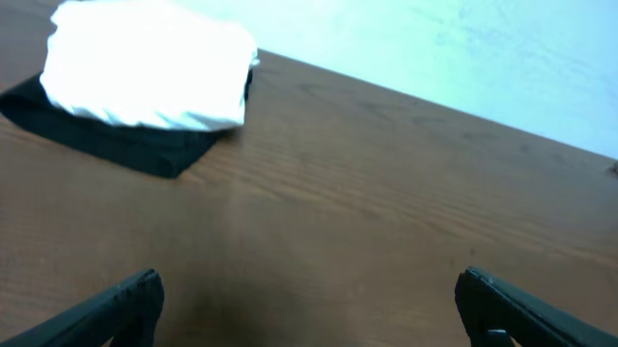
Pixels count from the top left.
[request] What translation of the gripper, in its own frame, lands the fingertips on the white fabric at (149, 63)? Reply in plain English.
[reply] Roughly 14.5 centimeters left, 3.9 centimeters up and 22.4 centimeters forward.
